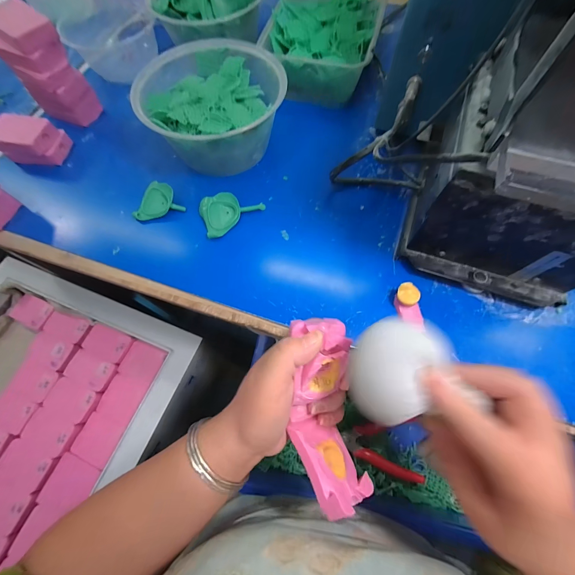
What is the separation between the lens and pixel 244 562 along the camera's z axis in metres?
0.170

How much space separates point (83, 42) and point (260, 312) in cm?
56.9

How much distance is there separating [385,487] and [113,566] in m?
0.278

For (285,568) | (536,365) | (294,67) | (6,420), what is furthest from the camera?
(6,420)

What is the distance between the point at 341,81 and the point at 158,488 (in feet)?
1.613

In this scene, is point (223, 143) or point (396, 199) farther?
point (396, 199)

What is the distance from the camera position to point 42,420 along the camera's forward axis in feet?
1.318

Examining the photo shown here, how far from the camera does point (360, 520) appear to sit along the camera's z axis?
26.3 centimetres

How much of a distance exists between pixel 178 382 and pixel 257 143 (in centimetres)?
34.3

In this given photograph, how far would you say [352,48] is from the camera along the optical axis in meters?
0.359

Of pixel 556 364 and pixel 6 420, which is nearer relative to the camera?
pixel 556 364

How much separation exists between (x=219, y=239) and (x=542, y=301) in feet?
1.074

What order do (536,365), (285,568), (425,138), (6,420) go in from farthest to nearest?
(6,420) > (425,138) > (536,365) > (285,568)

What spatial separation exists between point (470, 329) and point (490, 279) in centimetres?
5.3

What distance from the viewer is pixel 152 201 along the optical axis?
326mm

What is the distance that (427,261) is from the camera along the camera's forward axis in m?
0.279

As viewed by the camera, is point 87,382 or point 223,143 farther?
point 87,382

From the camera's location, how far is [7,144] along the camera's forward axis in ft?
1.088

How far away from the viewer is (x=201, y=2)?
348 millimetres

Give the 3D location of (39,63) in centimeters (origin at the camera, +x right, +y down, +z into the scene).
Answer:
(-28.1, -25.4, 31.1)

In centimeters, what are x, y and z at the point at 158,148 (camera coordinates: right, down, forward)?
(-17.7, -19.1, 37.7)

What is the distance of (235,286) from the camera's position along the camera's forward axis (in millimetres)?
289

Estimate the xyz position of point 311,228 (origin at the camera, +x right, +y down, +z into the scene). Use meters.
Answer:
(0.028, -0.068, 0.317)
